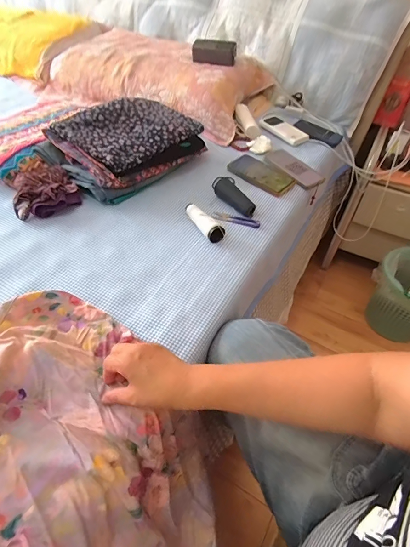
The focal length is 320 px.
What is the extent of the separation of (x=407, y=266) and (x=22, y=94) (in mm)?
1380

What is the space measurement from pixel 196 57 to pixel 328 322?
95.9 cm

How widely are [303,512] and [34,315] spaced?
0.453 meters

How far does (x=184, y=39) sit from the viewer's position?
1132 millimetres

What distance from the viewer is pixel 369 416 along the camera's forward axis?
0.329m

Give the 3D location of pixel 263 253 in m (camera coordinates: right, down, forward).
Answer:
(0.115, -0.039, 0.630)

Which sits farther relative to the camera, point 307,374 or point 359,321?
point 359,321

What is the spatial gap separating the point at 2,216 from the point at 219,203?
44.9cm

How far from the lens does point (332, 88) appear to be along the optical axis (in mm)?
1019

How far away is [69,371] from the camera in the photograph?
1.378 ft

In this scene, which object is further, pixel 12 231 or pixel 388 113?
pixel 388 113

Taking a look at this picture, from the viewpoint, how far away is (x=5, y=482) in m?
0.338

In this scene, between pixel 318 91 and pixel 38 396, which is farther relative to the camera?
pixel 318 91

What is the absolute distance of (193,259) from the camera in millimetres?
595

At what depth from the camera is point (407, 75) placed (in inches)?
43.57

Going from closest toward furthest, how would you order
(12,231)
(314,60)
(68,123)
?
1. (12,231)
2. (68,123)
3. (314,60)

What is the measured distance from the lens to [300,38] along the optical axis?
998 millimetres

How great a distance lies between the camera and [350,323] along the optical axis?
1.115 metres

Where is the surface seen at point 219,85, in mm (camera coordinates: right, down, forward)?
(39, -519, 876)

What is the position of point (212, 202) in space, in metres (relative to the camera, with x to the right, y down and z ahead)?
(0.016, -0.164, 0.727)

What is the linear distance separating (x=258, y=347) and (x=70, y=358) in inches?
10.39

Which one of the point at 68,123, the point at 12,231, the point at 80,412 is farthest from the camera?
the point at 68,123

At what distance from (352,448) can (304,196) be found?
57.0cm
